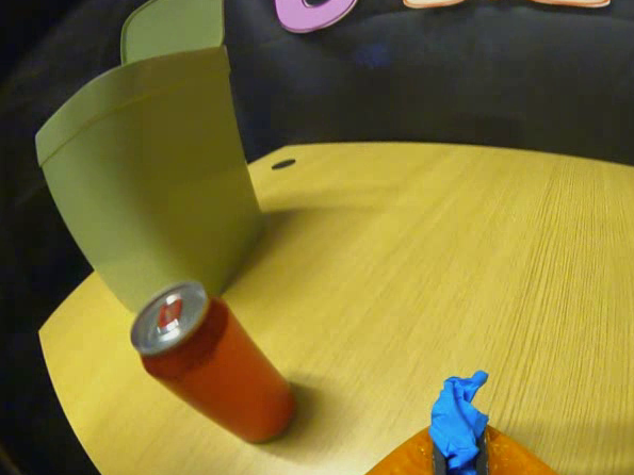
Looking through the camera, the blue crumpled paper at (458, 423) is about 10.3 centimeters away.
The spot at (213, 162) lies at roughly 35.0 centimeters from the camera.
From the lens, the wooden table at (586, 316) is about 18.3 centimeters away.
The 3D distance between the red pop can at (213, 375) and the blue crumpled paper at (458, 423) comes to 12.1 centimeters.
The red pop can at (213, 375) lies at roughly 15.8 centimeters from the camera.
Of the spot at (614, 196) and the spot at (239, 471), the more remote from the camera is the spot at (614, 196).
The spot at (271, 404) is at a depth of 18.3 centimeters.
